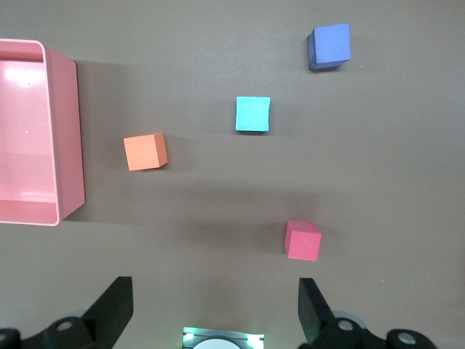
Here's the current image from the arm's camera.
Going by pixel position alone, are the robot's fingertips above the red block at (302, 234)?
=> No.
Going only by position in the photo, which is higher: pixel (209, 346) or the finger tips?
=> The finger tips.
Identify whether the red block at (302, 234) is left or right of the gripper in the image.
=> Right.
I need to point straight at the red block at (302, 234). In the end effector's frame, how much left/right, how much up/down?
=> 143 mm right / 83 mm down.
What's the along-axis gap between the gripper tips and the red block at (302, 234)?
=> 382 mm.
